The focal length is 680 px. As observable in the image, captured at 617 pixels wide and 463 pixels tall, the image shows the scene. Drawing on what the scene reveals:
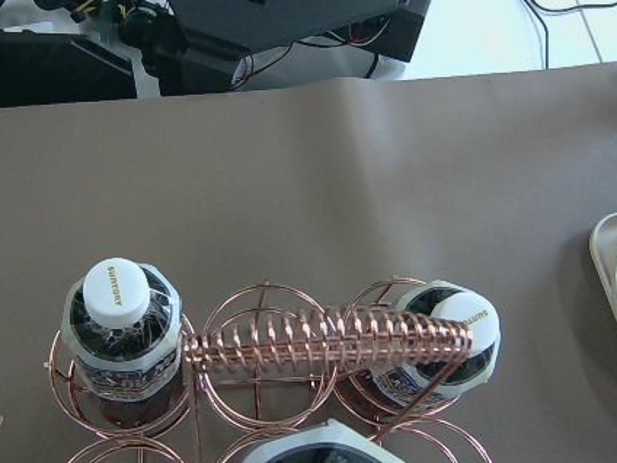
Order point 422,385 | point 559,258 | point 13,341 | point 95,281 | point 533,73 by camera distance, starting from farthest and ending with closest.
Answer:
point 533,73 > point 559,258 > point 13,341 > point 422,385 > point 95,281

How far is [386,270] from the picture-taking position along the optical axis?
569mm

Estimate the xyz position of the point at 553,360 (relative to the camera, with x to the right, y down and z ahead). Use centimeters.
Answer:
(19.8, 10.4, 56.0)

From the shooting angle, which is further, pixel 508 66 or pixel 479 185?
pixel 508 66

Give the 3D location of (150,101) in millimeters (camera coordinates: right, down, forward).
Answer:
(-140, -116, 594)

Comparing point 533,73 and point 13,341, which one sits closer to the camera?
point 13,341

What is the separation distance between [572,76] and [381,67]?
20.6cm

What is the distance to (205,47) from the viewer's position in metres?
0.600

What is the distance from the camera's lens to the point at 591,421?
546 millimetres

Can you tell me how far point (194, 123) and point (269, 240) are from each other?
0.128m

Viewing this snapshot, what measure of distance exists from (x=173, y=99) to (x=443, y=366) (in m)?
0.364

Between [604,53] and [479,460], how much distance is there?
21.24 inches

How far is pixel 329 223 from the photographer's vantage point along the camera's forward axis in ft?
1.890

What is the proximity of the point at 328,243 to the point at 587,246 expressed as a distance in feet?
0.753

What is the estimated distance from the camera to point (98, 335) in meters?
0.332

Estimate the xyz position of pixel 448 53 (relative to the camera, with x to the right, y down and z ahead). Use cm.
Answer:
(16.3, -20.8, 78.7)

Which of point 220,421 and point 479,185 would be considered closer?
point 220,421

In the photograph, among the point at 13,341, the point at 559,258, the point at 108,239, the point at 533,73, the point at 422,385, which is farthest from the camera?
the point at 533,73

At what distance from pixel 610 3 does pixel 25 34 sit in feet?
2.287

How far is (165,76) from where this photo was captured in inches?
25.67

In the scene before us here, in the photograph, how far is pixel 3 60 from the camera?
1.856 ft

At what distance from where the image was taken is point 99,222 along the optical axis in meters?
0.547

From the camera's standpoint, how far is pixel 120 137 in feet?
1.893
